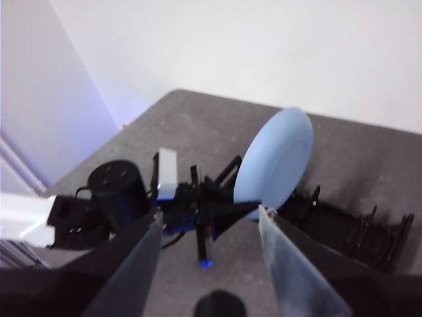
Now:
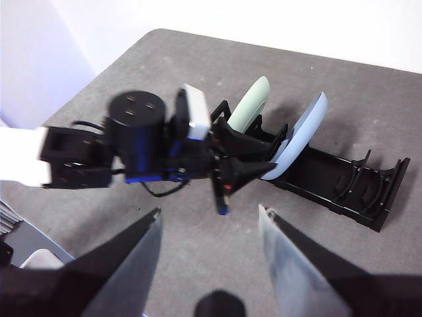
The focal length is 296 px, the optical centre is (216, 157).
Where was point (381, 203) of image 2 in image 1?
[389, 257]
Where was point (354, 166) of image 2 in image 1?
[362, 221]
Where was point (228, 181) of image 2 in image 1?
moved
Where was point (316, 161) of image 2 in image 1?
[326, 214]
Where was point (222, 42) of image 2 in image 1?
[236, 102]
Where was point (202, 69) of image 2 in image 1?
[218, 125]
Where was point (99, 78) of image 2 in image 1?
[123, 132]
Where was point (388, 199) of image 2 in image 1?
[395, 253]
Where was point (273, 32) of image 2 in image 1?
[283, 94]
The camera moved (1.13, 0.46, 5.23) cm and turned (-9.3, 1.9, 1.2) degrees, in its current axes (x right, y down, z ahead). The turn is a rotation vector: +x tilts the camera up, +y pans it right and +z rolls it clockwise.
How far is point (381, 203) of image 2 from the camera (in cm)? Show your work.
Match in image 1: (389, 257)
Lens distortion: small
With the camera's turn undone = (389, 257) rotated by (9.3, -1.9, -1.2) degrees = (371, 201)
Shift in x = 371 - 381 = -10 px
Pixels from centre = 371 - 216 = 155 px
Depth = (focal length * move right - pixels from centre * move ahead) / shift = (296 * 1.13 - 155 * 5.23) / (-10) = (334.48 - 810.65) / (-10) = -476.17 / (-10) = 47.6 cm
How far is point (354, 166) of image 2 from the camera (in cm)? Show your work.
Match in image 1: (362, 221)
Lens distortion: small
With the camera's turn undone = (362, 221) rotated by (9.3, -1.9, -1.2) degrees = (348, 169)
Shift in x = 348 - 354 = -6 px, too small to triangulate
Estimated depth: about 58.8 cm
